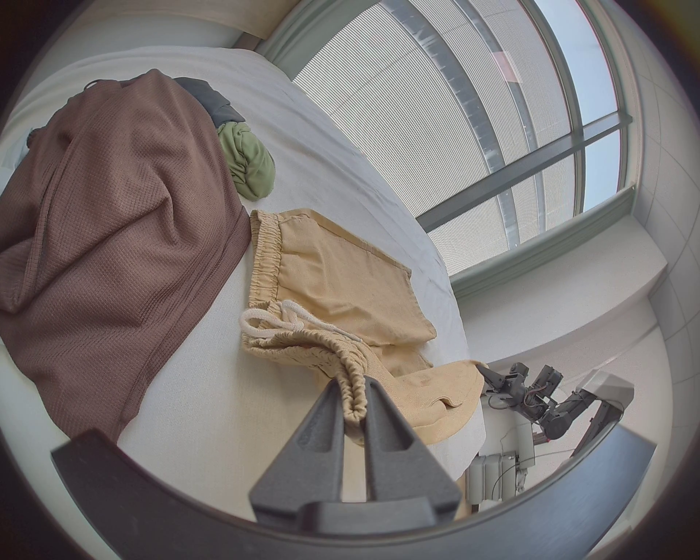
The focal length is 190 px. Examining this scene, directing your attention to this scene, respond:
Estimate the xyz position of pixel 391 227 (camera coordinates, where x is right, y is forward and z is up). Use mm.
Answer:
(150, 669, 194)

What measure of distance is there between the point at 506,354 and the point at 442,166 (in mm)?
1801

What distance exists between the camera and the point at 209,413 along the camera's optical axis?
0.112 m

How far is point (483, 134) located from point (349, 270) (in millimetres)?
1456

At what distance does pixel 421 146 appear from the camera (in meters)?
1.037

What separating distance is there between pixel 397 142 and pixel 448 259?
1.162 meters

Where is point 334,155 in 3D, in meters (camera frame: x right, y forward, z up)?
(-0.051, 0.551, 0.410)

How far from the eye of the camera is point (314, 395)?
0.195 m

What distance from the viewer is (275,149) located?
321mm

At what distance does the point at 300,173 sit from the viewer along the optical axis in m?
0.355

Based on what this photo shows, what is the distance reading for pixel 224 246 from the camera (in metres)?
0.177

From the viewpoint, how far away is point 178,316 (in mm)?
117

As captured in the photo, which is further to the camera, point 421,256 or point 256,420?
point 421,256

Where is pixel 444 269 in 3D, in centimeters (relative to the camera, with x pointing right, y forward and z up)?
(75.1, 141.3, 9.0)

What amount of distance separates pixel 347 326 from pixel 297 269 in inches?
3.93

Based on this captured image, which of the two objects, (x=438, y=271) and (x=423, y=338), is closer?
(x=423, y=338)

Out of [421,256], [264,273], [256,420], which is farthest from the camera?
[421,256]

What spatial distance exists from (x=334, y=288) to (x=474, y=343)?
2.057 meters

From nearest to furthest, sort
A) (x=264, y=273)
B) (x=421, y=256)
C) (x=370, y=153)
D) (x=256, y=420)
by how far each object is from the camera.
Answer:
1. (x=256, y=420)
2. (x=264, y=273)
3. (x=421, y=256)
4. (x=370, y=153)

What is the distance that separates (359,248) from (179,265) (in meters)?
0.321

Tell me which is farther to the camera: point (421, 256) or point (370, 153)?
point (370, 153)

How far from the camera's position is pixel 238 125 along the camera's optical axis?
0.196 meters

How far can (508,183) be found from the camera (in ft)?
3.402
